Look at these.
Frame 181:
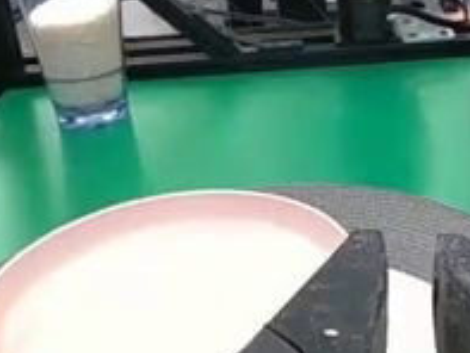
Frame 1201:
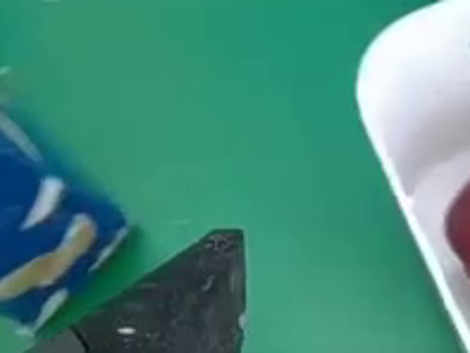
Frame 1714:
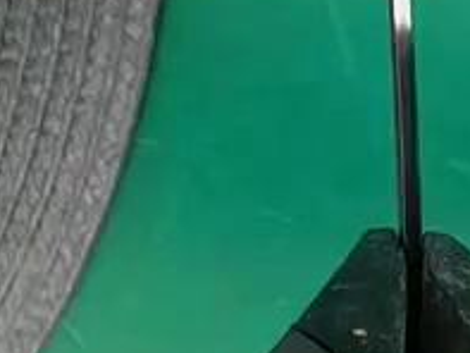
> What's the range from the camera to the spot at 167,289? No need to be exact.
159mm
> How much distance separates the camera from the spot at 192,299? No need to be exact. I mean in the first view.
426mm
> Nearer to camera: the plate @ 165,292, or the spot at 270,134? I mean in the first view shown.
The plate @ 165,292
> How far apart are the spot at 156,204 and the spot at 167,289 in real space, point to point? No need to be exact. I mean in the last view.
18mm
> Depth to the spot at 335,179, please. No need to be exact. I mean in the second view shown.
288mm
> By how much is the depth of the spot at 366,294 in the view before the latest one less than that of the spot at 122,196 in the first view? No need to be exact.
303mm
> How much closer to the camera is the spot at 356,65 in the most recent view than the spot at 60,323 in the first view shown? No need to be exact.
282mm
